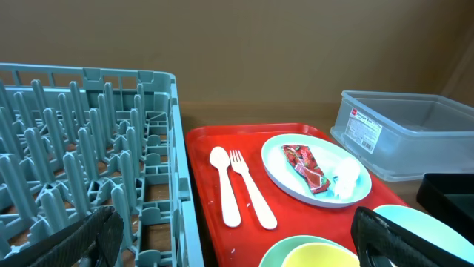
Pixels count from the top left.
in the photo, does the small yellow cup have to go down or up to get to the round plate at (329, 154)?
Up

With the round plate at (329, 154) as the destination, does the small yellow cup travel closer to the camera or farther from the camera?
Farther

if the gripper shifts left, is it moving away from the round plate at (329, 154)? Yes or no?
Yes

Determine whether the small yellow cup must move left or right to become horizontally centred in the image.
Left

